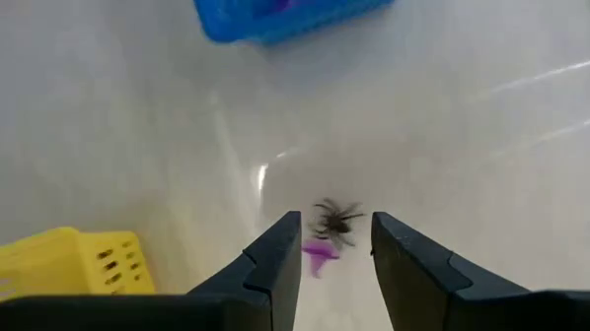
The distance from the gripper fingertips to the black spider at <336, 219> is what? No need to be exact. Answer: 9cm.
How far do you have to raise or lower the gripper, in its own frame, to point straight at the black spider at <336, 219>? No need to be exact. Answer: Down by 4cm.
